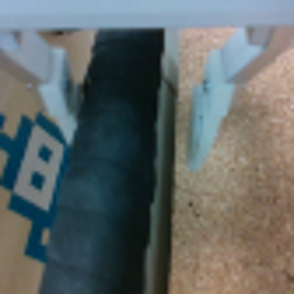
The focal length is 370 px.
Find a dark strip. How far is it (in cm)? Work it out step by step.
Position in the image: (110, 176)
Edge pixels: (71, 157), (151, 166)
Apparent size = √((151 - 71)² + (166 - 157)²) = 81 px
Real size ≈ 2.8 cm
Distance from the camera = focal length × real size / apparent size = 370 × 2.8 / 81 = 12.8 cm
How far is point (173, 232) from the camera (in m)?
0.27
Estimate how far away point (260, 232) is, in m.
0.24
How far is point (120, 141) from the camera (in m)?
0.13
